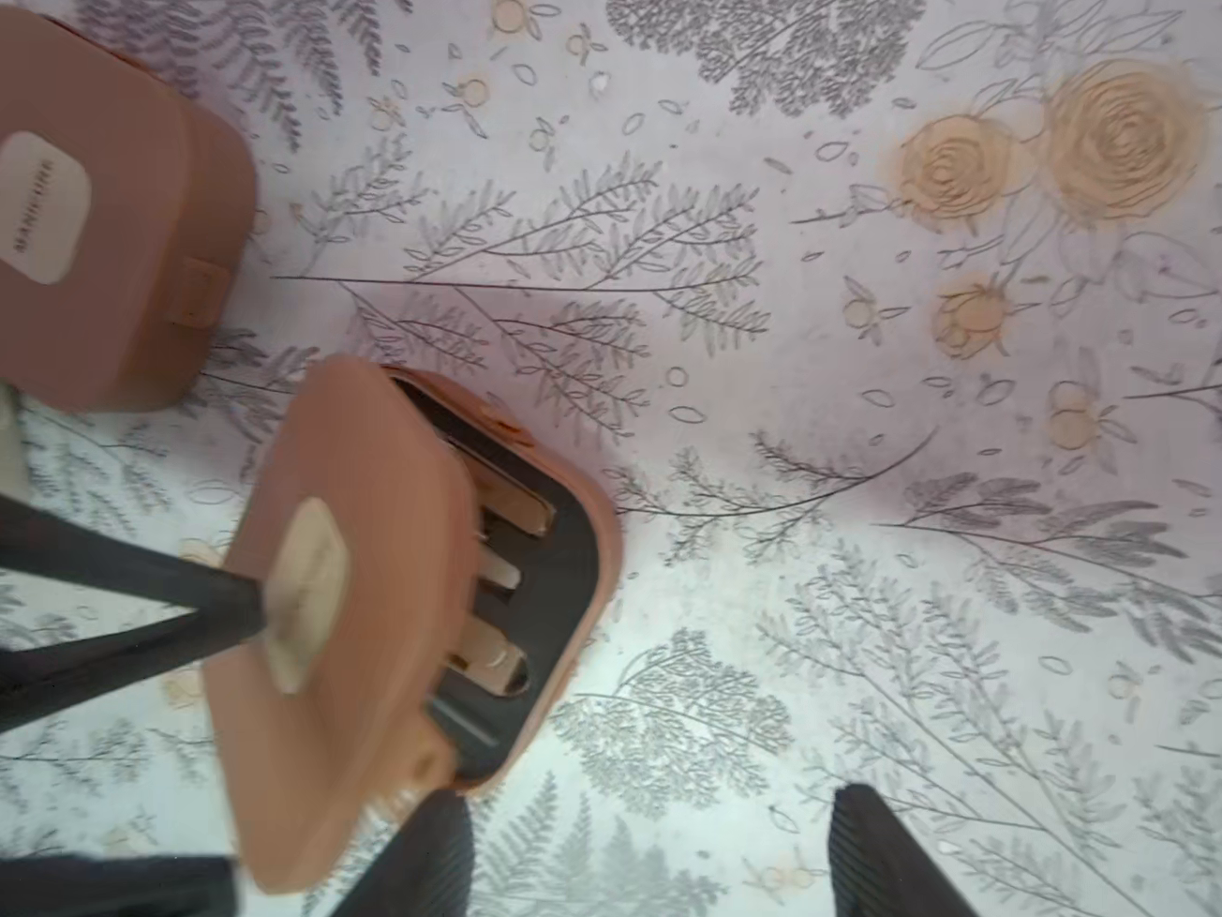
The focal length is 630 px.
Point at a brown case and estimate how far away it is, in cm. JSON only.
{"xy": [67, 280], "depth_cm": 20.7}
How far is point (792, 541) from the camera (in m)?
0.19
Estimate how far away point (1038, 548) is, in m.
0.18
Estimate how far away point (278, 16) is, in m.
0.22
